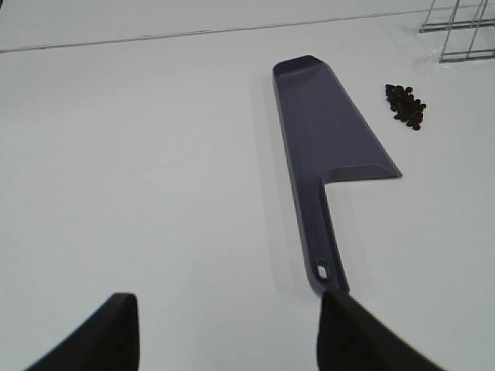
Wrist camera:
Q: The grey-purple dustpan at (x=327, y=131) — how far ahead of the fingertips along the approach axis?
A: 41.9 centimeters
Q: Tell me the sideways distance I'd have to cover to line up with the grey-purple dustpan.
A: Right: 12.0 centimeters
